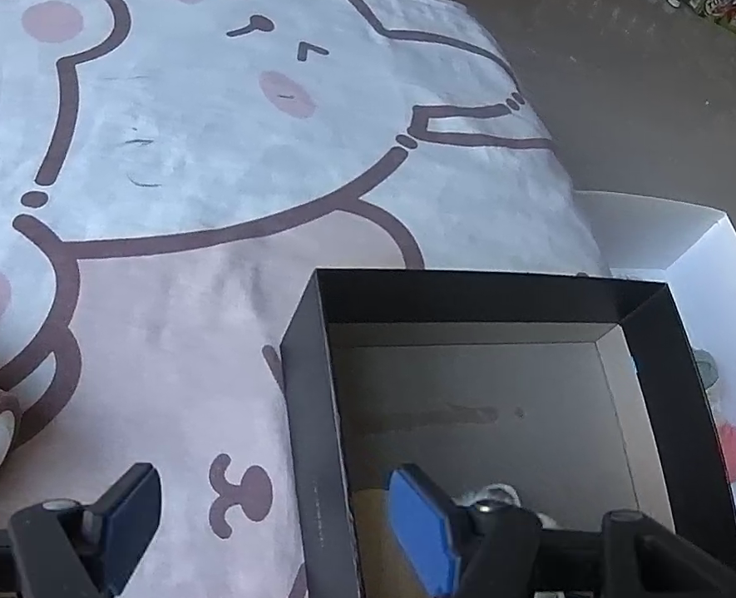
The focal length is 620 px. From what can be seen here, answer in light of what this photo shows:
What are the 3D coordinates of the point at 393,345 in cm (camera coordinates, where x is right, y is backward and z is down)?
(1.3, -31.2, 2.3)

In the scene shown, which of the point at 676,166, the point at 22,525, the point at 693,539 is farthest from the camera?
the point at 676,166

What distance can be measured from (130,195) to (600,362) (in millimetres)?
287

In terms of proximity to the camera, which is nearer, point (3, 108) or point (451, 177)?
point (3, 108)

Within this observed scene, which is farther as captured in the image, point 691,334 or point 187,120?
point 691,334

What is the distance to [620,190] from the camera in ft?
2.495

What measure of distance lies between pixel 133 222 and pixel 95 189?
0.032 meters

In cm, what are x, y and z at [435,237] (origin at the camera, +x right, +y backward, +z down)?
(4.0, -36.3, -3.6)

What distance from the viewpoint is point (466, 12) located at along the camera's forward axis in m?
0.521

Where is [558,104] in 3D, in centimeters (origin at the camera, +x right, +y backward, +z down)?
(27.4, -81.8, -27.2)

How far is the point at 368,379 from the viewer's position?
0.979 ft

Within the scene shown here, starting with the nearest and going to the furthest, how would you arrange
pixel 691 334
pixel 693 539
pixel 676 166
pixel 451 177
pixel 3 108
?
1. pixel 693 539
2. pixel 3 108
3. pixel 451 177
4. pixel 691 334
5. pixel 676 166

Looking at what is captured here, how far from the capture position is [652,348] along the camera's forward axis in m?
0.318

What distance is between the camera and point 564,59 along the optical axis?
902 millimetres

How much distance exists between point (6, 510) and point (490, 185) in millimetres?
338

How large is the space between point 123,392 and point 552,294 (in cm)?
20.8

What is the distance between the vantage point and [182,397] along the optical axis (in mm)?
267

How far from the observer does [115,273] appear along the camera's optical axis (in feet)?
0.939

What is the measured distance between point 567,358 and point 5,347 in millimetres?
299

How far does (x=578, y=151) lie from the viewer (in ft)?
2.525

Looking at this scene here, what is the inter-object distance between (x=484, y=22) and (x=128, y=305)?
79.3 cm

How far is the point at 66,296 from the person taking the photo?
0.892 feet

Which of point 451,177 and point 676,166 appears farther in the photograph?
point 676,166
